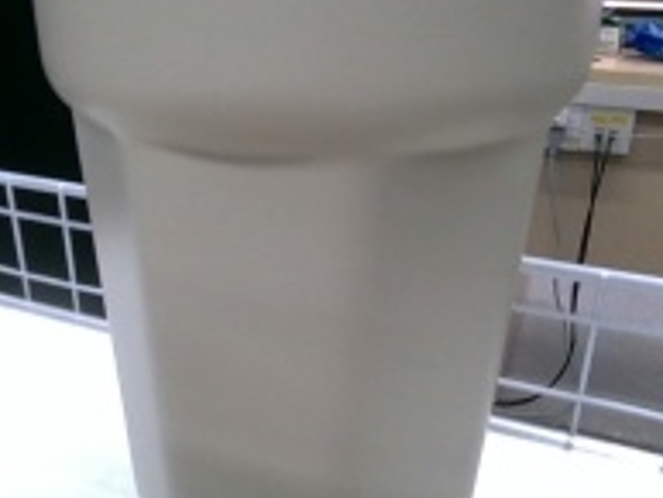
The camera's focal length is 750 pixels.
Which has the larger distance to the camera, pixel (434, 97) or pixel (565, 482)?

Pixel (565, 482).

Would you say pixel (12, 386) or pixel (503, 66) is farther from the camera?

Pixel (12, 386).

Identify the one closer to the camera: pixel (53, 455) or pixel (273, 149).

Pixel (273, 149).

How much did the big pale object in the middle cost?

I can't tell its price from the photo.

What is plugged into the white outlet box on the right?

Cables, including a dark one that hangs down, are plugged into the outlet box.

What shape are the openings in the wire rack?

Roughly rectangular

